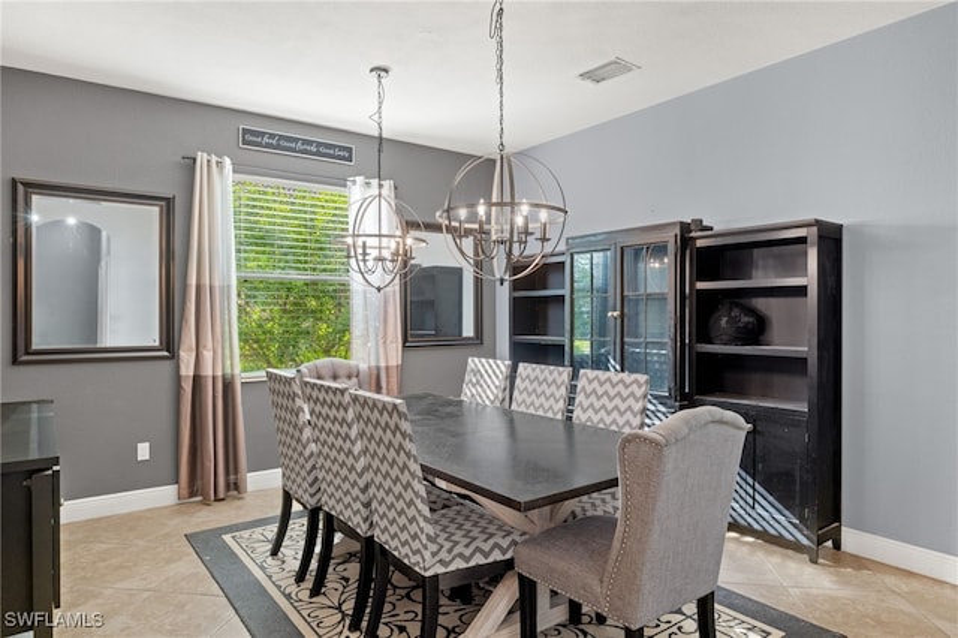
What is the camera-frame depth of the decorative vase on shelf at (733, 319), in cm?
373.0
